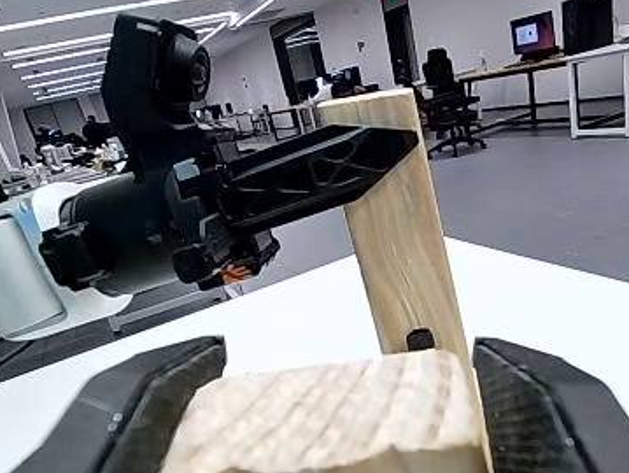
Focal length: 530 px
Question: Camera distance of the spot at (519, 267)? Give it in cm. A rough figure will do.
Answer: 68 cm.

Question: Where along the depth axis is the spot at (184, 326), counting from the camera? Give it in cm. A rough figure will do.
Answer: 77 cm.

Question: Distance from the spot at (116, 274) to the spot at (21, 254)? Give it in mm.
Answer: 40 mm.

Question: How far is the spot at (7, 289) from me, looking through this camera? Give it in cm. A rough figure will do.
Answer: 23 cm.

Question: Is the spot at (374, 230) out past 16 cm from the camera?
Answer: Yes.

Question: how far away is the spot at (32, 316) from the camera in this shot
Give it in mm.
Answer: 236 mm.

